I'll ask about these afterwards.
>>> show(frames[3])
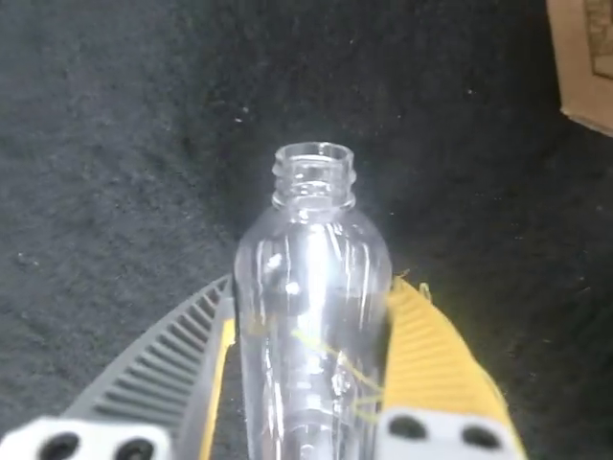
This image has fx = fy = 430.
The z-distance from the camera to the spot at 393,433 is 76 mm.
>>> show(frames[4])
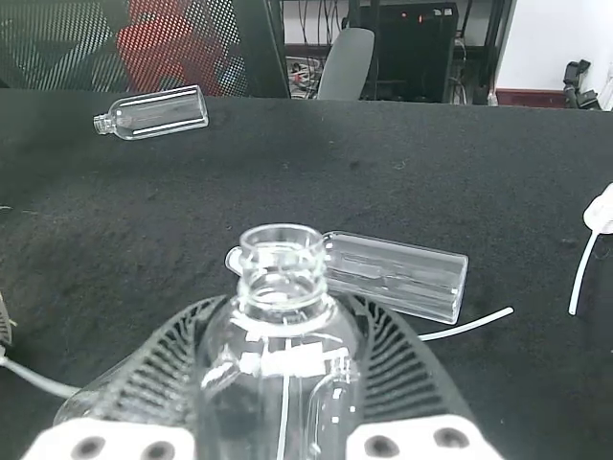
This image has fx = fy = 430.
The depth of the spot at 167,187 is 349 mm.
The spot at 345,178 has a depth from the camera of 329 mm.
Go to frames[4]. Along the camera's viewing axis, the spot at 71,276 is 303 mm out.
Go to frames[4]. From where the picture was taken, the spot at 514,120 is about 347 mm away.
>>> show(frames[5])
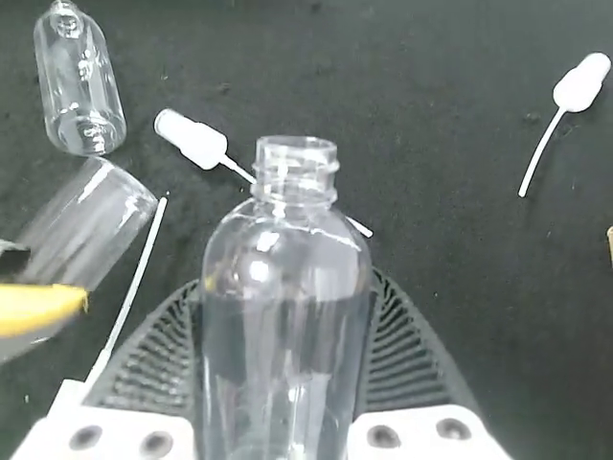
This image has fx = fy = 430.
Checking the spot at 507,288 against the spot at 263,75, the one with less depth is the spot at 507,288.
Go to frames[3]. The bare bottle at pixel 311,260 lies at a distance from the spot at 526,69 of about 83 mm.
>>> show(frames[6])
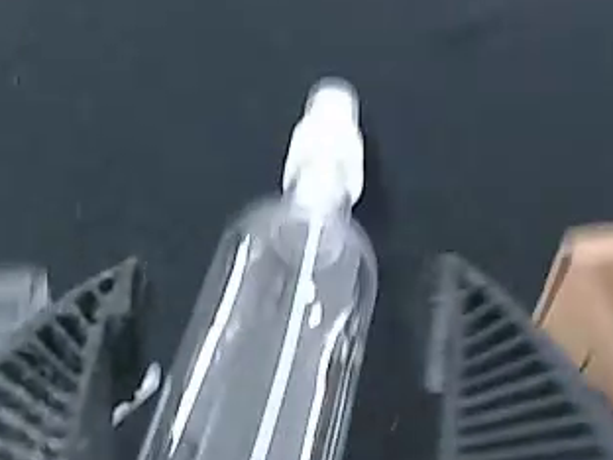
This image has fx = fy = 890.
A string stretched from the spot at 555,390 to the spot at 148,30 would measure 216 mm.
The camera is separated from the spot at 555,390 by 105 mm.
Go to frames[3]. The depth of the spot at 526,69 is 125 mm.
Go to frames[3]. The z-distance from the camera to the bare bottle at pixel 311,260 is 110 mm.
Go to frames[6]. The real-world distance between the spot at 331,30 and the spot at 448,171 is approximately 69 mm.
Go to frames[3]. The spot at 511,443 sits 72 mm from the camera.
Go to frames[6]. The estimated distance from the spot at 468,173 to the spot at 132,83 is 105 mm.
